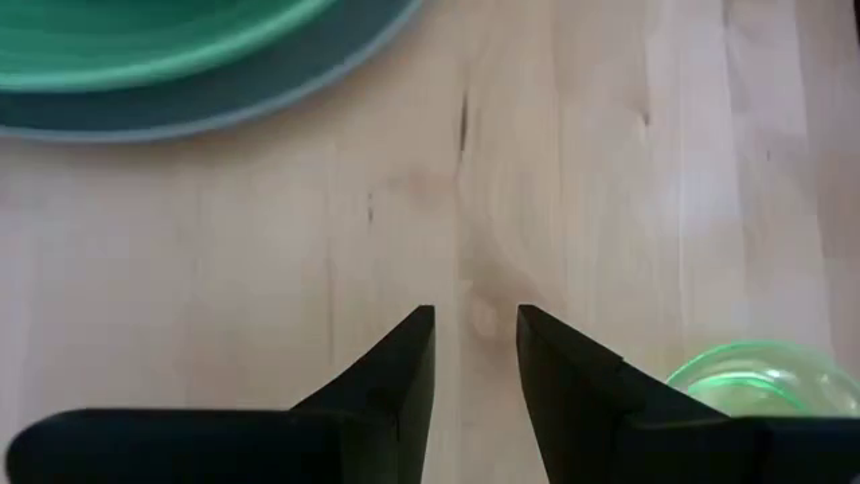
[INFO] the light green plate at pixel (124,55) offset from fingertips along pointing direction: 0.046m
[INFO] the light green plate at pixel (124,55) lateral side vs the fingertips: left
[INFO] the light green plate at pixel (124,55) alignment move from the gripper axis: 0.105m to the left; 0.065m up
